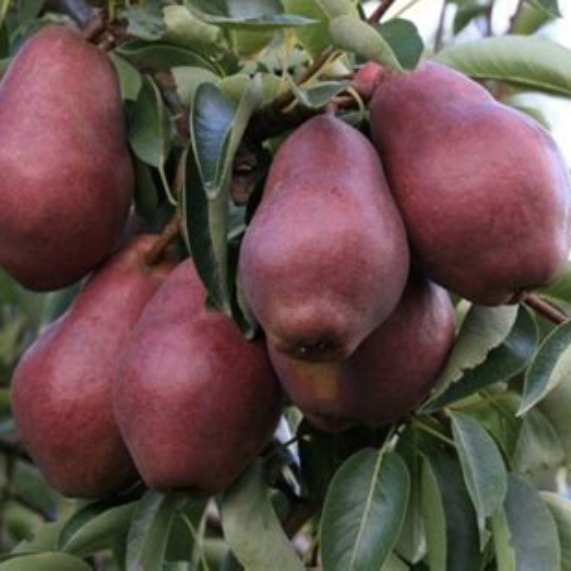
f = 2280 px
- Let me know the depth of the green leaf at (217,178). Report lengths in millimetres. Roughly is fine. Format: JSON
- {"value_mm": 823}
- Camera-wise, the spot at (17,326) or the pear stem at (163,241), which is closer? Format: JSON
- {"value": "pear stem at (163,241)"}
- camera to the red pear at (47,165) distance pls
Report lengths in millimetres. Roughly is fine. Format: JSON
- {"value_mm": 893}
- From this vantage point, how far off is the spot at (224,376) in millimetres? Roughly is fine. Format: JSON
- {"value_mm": 857}
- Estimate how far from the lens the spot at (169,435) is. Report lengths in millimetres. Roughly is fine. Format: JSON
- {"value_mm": 846}
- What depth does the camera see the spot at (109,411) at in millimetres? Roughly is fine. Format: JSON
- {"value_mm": 887}
